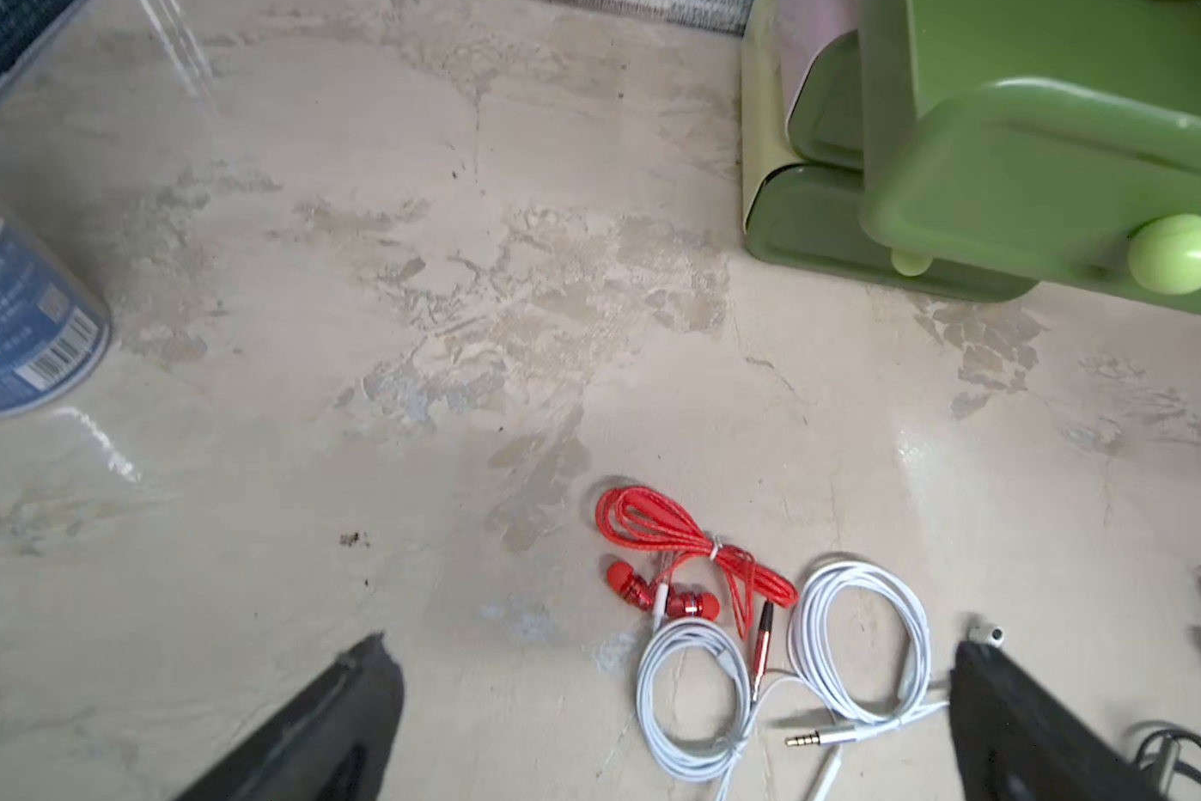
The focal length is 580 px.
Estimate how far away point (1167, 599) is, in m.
0.311
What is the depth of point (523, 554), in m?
0.258
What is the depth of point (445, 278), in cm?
32.5
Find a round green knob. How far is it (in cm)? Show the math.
Position in the image: (1179, 248)
Endpoints: (1168, 217), (1187, 293)
Span in pixels = sqrt((1187 - 1168)**2 + (293 - 217)**2) = 78 px
True span ~ 2.3 cm
Depth = focal length * true span / span in pixels = 580 * 2.3 / 78 = 17.1 cm
